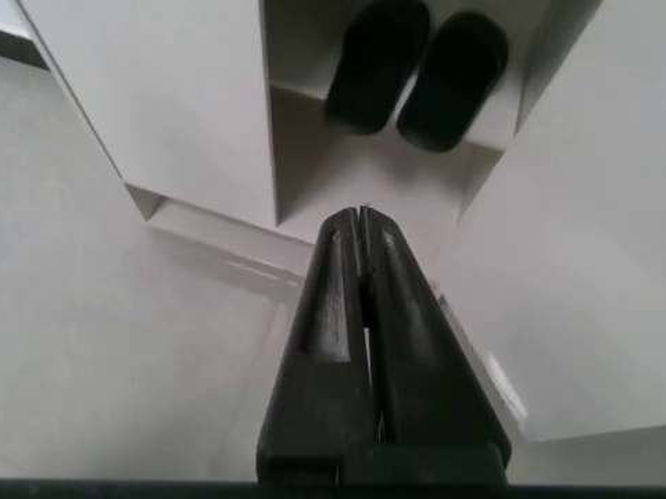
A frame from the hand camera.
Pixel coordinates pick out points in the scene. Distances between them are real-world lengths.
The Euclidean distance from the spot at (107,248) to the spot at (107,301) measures 0.122 m.
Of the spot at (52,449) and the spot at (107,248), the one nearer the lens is the spot at (52,449).
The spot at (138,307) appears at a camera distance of 0.865 m.
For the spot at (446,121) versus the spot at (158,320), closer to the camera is the spot at (446,121).
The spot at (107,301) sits 0.867 m from the camera.
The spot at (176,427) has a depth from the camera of 0.770 m.
